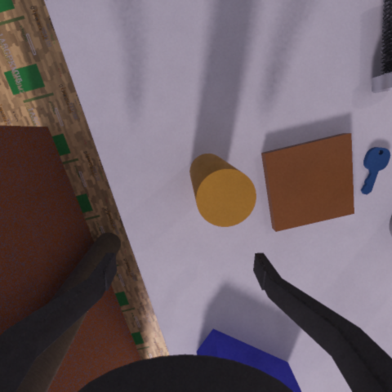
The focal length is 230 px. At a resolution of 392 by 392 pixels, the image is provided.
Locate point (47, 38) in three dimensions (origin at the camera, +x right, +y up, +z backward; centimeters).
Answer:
(-44.4, 46.9, -67.7)

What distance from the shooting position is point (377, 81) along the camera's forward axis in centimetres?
17.0

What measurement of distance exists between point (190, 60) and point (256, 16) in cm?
5.5

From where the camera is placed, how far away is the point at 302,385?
10.49 inches

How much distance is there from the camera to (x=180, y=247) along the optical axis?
209 millimetres

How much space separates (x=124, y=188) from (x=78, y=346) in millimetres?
666

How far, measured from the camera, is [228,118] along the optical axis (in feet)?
0.60

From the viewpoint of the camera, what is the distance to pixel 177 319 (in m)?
0.23

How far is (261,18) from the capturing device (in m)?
0.17

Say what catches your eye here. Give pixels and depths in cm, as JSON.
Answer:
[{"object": "tile", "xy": [309, 181], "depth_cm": 19.2}, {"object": "block", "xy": [248, 356], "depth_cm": 22.9}, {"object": "key", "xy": [374, 166], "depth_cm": 19.7}, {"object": "cylinder", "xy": [221, 191], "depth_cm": 11.4}]

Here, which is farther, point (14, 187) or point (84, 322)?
point (84, 322)

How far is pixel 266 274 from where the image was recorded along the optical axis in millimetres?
134

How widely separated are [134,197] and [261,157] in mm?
111

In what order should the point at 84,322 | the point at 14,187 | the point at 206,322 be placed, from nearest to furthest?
1. the point at 206,322
2. the point at 14,187
3. the point at 84,322

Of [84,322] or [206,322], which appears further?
[84,322]

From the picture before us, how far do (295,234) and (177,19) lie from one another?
19.7 cm

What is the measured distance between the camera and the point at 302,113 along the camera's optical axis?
0.18 meters

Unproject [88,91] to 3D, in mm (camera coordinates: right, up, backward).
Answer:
(-81, 77, -170)
